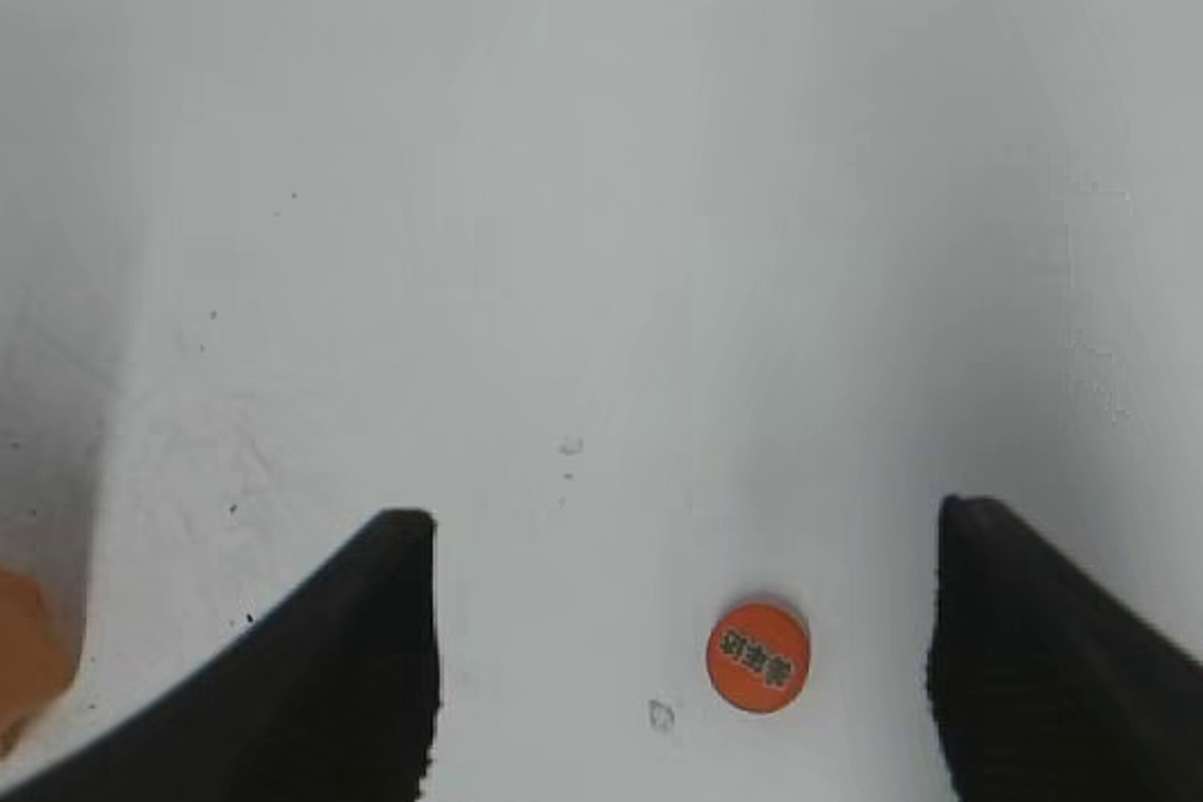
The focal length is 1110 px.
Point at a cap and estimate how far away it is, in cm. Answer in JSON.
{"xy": [759, 655], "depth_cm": 30.5}
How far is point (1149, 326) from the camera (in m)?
0.325
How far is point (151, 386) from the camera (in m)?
0.368
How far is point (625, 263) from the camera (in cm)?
35.5
